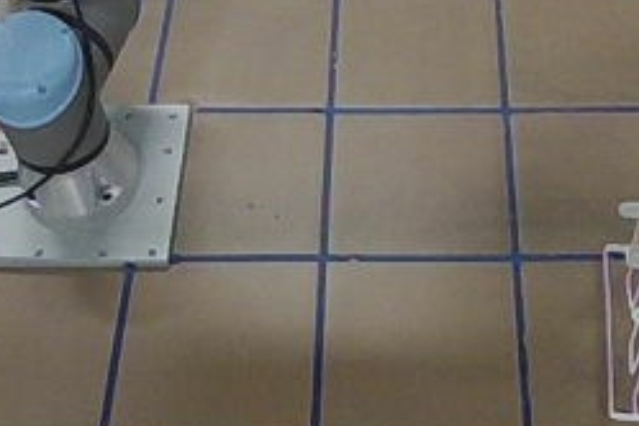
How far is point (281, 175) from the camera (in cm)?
124.5
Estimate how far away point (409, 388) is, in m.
1.093
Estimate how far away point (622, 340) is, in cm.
111.3
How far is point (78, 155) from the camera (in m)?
1.113
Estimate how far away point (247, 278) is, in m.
1.165
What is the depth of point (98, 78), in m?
1.092
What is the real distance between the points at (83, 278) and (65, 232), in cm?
6.7
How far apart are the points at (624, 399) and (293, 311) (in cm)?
40.3
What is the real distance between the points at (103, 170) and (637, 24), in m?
0.775
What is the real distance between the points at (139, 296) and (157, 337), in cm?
6.4
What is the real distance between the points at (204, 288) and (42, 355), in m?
0.202
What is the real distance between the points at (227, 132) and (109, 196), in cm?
18.9
